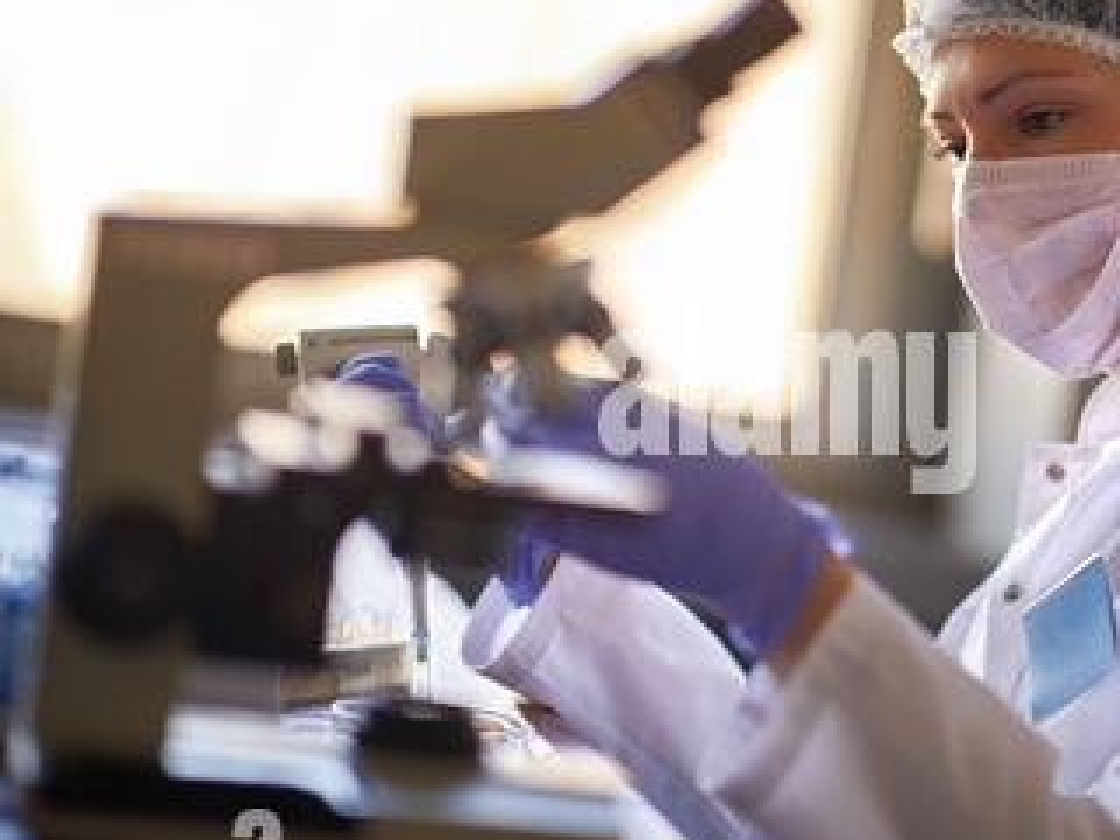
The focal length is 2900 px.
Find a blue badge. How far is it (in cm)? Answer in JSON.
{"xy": [1069, 638], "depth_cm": 139.7}
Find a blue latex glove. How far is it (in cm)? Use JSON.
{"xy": [691, 530], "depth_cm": 118.2}
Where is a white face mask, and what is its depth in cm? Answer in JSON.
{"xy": [1072, 260], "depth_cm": 148.3}
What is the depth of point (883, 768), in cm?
117.3
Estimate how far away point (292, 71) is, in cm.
171.7
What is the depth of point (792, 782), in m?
1.167
